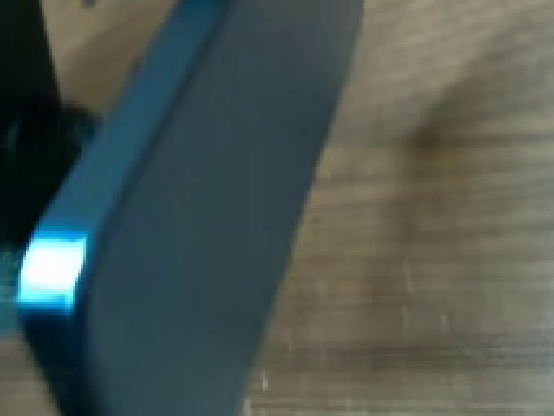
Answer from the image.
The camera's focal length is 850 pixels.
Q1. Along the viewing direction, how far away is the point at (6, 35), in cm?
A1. about 18.7 centimeters

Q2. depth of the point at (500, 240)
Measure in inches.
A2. about 10.4 inches

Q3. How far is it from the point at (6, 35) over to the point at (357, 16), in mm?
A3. about 87 millimeters

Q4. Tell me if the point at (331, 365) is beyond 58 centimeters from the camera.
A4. no

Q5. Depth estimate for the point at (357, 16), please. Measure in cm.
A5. about 21.5 centimeters

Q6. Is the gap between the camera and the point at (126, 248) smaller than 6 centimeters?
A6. no

